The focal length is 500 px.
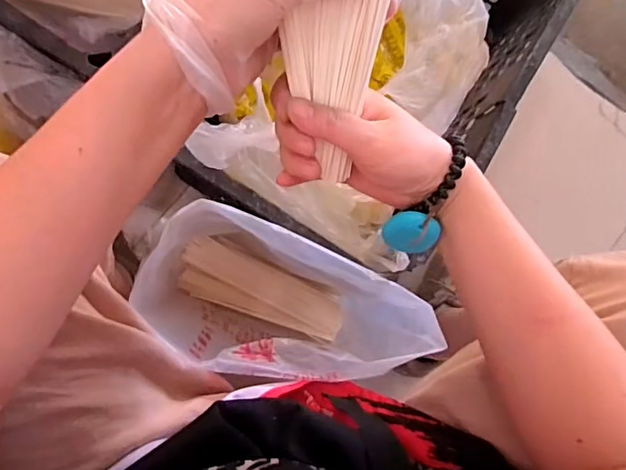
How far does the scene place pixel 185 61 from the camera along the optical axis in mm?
244

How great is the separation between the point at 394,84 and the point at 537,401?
1.681 feet

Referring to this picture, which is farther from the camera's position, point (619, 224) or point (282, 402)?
point (619, 224)

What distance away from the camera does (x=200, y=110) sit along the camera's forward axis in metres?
0.28

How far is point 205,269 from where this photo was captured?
706mm

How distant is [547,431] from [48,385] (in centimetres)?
32.3

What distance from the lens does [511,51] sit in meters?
0.64

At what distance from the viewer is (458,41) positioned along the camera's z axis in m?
0.70

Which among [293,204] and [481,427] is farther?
[293,204]

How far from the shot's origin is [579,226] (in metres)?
0.87

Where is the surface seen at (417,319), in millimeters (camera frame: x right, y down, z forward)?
(116, 95, 560)

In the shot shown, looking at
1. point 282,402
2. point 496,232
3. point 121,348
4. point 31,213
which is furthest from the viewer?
point 282,402

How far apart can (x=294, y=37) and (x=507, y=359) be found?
9.35 inches

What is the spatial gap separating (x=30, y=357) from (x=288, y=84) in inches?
8.53

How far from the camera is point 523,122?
0.87 m

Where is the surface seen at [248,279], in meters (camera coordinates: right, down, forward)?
(-0.092, 0.063, 0.717)

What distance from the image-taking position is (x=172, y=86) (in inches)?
10.14

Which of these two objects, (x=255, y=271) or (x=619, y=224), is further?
(x=619, y=224)

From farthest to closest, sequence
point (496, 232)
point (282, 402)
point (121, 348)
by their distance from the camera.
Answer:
point (282, 402) → point (121, 348) → point (496, 232)

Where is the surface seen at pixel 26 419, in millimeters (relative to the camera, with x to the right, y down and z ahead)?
(-188, 121, 330)

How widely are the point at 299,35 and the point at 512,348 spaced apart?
231mm

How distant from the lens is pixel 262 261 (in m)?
0.74

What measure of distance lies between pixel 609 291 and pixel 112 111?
1.126 feet
